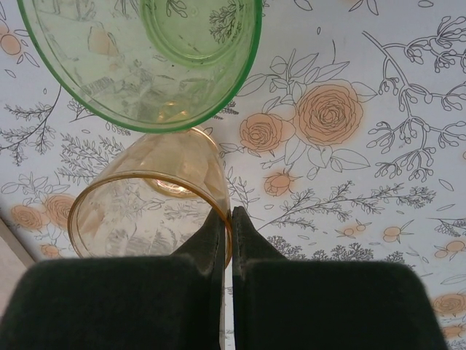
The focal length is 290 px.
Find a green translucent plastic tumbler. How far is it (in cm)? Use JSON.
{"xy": [154, 65], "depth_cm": 16.3}
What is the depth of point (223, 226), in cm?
11.1
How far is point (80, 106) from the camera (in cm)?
18.5
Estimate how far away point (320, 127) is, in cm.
17.4
